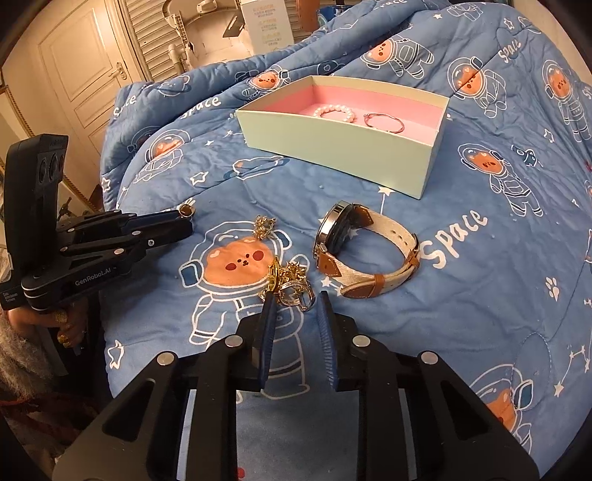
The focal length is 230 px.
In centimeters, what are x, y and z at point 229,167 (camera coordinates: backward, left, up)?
(-22.4, 7.0, 7.4)

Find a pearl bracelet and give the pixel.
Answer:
(336, 113)

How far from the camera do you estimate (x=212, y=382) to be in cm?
5.6

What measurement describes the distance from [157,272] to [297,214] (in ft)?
0.382

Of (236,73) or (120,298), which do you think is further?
(236,73)

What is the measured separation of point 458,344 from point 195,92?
44.6 centimetres

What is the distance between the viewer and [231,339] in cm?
7.7

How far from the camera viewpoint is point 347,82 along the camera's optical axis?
249 millimetres

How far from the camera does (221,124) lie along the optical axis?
0.293 m

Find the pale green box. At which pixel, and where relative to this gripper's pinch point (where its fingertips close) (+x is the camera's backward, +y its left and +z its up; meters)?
(333, 144), offset (-0.044, -0.030, 0.113)

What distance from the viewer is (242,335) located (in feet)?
0.276

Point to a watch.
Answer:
(370, 259)

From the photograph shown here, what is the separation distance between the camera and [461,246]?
12.5 cm

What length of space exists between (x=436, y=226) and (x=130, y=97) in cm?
47.0

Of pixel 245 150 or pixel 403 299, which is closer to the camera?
pixel 403 299

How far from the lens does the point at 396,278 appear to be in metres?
0.111

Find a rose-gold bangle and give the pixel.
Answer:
[384, 122]

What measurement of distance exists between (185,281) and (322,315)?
9.6cm

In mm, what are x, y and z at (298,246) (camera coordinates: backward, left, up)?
(-151, -2, -5)

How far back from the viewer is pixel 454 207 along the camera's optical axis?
146 mm
